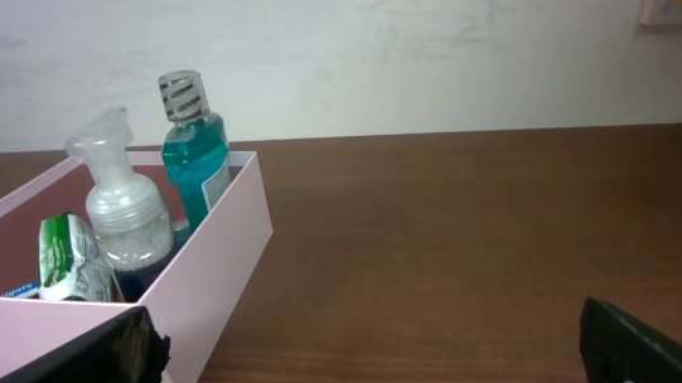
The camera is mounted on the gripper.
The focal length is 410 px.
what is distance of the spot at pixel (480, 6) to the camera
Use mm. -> The camera is 520mm from the spot at pixel (480, 6).
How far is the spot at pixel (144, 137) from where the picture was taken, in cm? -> 66.8cm from the camera.
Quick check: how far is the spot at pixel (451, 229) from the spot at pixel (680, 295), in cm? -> Best guess: 18.5cm.
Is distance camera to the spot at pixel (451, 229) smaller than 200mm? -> No
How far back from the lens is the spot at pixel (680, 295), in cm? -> Approximately 31.0cm.
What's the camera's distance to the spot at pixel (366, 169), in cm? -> Roughly 53.0cm.
